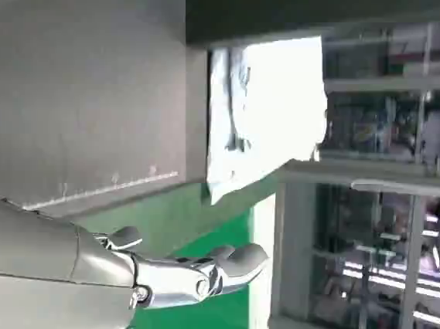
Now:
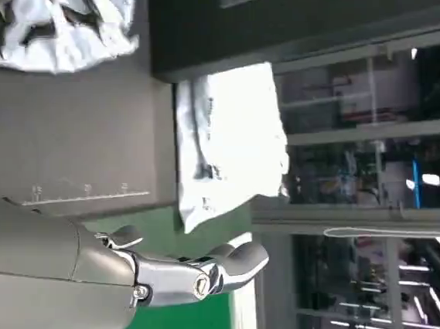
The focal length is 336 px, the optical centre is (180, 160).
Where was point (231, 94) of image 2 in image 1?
[272, 61]
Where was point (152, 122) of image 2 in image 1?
[184, 96]
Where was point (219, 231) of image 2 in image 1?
[245, 198]
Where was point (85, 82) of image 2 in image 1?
[112, 62]
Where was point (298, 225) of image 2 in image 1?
[325, 173]
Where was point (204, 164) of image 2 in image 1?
[236, 137]
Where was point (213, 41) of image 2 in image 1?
[258, 10]
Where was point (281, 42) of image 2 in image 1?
[339, 20]
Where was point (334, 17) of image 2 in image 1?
out of view
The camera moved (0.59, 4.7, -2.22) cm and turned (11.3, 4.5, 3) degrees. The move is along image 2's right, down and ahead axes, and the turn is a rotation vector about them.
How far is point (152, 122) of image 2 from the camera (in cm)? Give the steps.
Same point in image 1: (184, 96)
Lens distortion: small
Corrected for the turn = (184, 96) rotated by (-11.3, -4.5, -3) degrees = (156, 164)
Parallax in y = 164 - 122 = 42 px
Pixels from centre = 164 - 160 = 4 px
Depth = (focal length * move down - pixels from centre * move ahead) / parallax = (336 * 4.7 - 4 * (-2.22)) / 42 = (1579.2 - (-8.88)) / 42 = 1588.08 / 42 = 37.8 cm
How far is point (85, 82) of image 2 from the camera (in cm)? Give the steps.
Same point in image 1: (112, 62)
Lens distortion: small
Corrected for the turn = (112, 62) rotated by (-11.3, -4.5, -3) degrees = (84, 134)
Parallax in y = 134 - 82 = 52 px
Pixels from centre = 134 - 160 = -26 px
Depth = (focal length * move down - pixels from centre * move ahead) / parallax = (336 * 4.7 - (-26) * (-2.22)) / 52 = (1579.2 - 57.72) / 52 = 1521.48 / 52 = 29.3 cm
